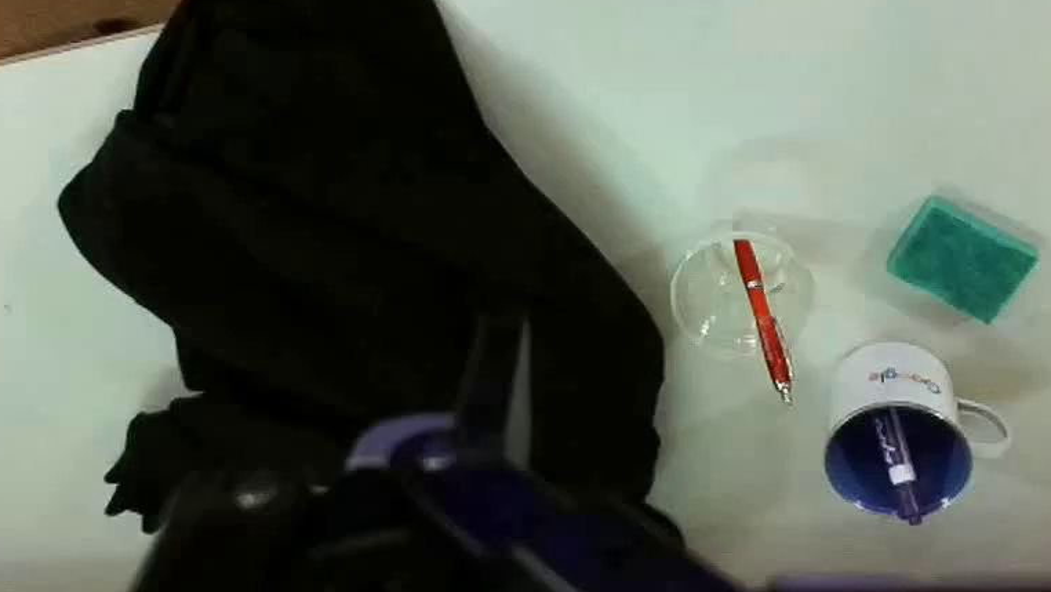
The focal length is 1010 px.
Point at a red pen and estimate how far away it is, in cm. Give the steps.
Location: (762, 313)
Endpoints: (740, 239), (788, 400)
Apparent span = √((788 − 740)² + (400 − 239)²) = 168 px
Real span ≈ 11.7 cm
Distance = focal length × real span ÷ apparent span = 1010 × 11.7 ÷ 168 = 70.3 cm
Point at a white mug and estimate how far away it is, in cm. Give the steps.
Location: (887, 381)
Endpoints: (890, 516), (913, 345)
Apparent span = √((913 − 890)² + (516 − 345)²) = 173 px
Real span ≈ 12.2 cm
Distance = focal length × real span ÷ apparent span = 1010 × 12.2 ÷ 173 = 71.2 cm
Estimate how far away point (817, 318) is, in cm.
74.1
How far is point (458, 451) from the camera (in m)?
0.12
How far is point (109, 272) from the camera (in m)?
0.71
